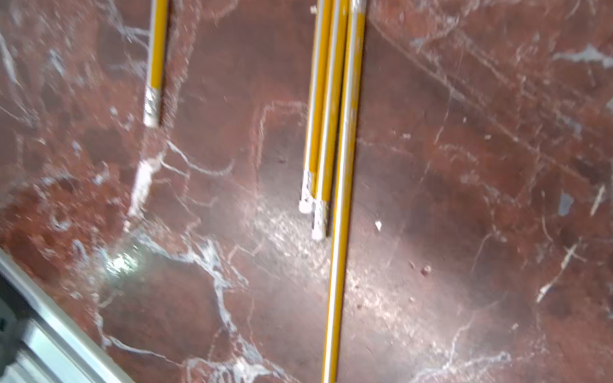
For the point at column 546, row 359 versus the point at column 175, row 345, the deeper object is the point at column 175, row 345.
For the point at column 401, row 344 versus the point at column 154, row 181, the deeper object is the point at column 154, row 181.
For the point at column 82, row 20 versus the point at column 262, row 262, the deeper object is the point at column 82, row 20.
